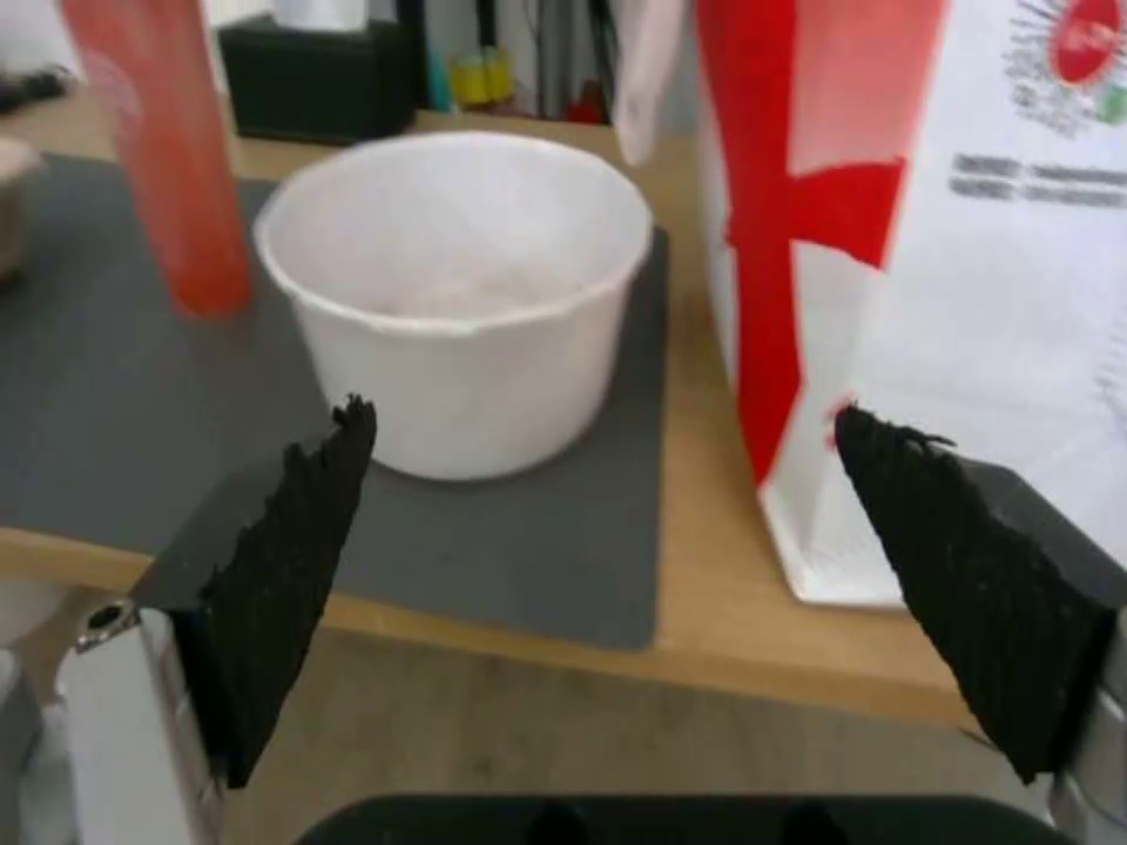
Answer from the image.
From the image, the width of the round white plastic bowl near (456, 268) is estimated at 20.4 cm.
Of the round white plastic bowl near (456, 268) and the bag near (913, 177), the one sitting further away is the round white plastic bowl.
